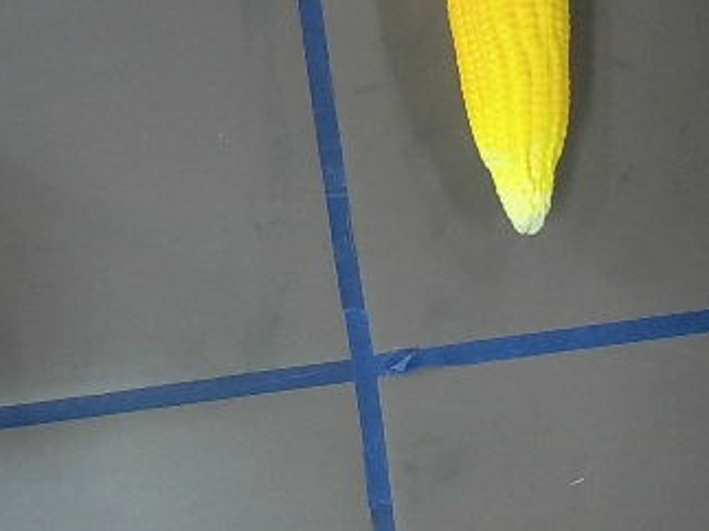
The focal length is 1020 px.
What's the spatial distance between the point at <264, 196> and the point at <69, 457> (mm)? Leave out the unit.
147

Is the point at <18, 306> less than 1000 mm out from the lens?
yep

So is the point at <113, 435> further from the camera than 1000 mm, would you say?
nope

Report the depth value at the point at <609, 154>. Use mm. Leave out the unit.
444

How far does the camera sit from the point at <444, 58> (mm)? Leave out the unit.
446

Find the distance between the point at <69, 457> and the camera. Use mm. Leave out the unit.
457

Give the depth of the point at <60, 202> relative to the camera. Use mm. Leave out the unit.
455

